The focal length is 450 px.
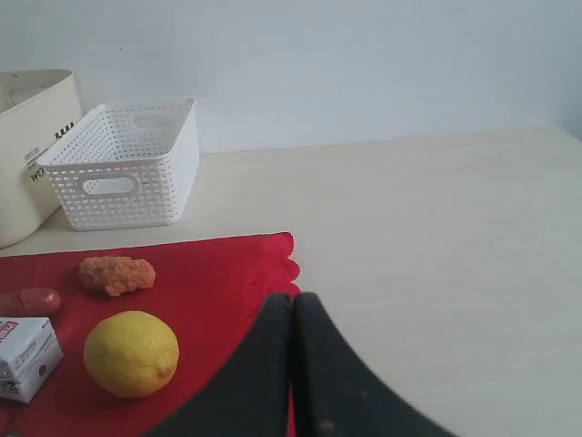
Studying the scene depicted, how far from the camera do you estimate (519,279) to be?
0.41m

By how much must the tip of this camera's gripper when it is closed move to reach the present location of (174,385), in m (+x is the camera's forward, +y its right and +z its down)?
(0.206, -0.084, 0.100)

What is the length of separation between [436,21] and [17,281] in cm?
58.6

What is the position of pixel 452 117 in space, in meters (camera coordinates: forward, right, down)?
(0.686, 0.249, -0.126)

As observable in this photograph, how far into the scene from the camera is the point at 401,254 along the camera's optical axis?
452 mm

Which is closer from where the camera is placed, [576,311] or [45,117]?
[576,311]

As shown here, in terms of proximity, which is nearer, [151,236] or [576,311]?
[576,311]

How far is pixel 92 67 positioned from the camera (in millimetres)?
633

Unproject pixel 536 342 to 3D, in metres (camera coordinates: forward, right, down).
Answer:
(0.347, 0.190, 0.109)

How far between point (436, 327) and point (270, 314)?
0.30m

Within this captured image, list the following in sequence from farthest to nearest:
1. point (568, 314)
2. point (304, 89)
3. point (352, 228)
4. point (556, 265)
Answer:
1. point (304, 89)
2. point (352, 228)
3. point (556, 265)
4. point (568, 314)

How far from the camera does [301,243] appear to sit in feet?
1.57

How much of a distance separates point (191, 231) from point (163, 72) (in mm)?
261

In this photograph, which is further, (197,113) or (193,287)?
(197,113)

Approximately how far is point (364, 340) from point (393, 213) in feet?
0.64

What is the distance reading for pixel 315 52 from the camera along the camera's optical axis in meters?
0.63

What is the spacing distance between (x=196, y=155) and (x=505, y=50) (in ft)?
1.50

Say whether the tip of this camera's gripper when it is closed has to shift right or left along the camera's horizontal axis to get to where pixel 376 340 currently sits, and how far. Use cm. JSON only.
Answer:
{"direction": "right", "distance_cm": 6.8}

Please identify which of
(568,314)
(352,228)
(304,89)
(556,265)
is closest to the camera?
(568,314)

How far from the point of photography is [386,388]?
7.5 cm

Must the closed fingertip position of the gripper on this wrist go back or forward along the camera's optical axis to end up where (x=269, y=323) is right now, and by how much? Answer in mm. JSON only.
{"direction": "back", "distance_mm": 23}

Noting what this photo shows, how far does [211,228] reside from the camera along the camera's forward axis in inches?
20.28

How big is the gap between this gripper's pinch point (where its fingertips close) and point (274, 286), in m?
0.29

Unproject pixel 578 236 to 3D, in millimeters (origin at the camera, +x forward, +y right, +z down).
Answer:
(459, 294, 36)

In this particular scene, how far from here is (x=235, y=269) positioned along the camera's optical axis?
42.4 cm

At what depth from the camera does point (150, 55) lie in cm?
62.5

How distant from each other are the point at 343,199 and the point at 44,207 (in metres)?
0.36
